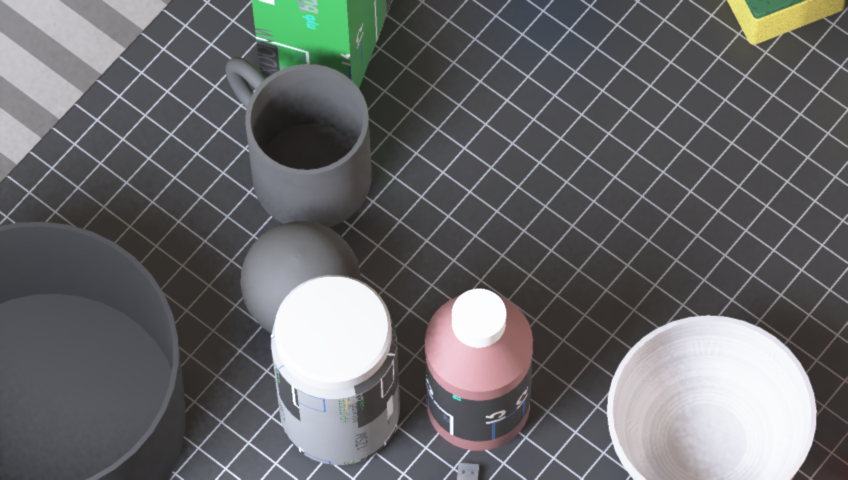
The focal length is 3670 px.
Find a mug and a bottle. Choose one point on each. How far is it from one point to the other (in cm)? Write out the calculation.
Mug: pixel (305, 141), depth ~ 223.6 cm
Bottle: pixel (478, 370), depth ~ 206.4 cm
Offset in the image plane ~ 16.9 cm
Depth offset = 223.6 - 206.4 = 17.2 cm
Distance = sqrt(offset in the image plane**2 + depth offset**2) = sqrt(16.9**2 + 17.2**2) = 24.1 cm
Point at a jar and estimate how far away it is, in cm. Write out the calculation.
Location: (336, 370)
Edge pixels: (275, 373), (397, 366)
Apparent size = sqrt((397 - 275)**2 + (373 - 366)**2) = 122 px
Physical size ~ 6.9 cm
Distance from the camera = focal length * physical size / apparent size = 3670 * 6.9 / 122 = 207.6 cm
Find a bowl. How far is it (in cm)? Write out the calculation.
Location: (711, 404)
Edge pixels: (608, 398), (814, 398)
Apparent size = 814 - 608 = 206 px
Physical size ~ 11.9 cm
Distance from the camera = focal length * physical size / apparent size = 3670 * 11.9 / 206 = 212.0 cm
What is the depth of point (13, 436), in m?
2.16
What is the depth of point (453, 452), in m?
2.15
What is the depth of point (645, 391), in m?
2.15
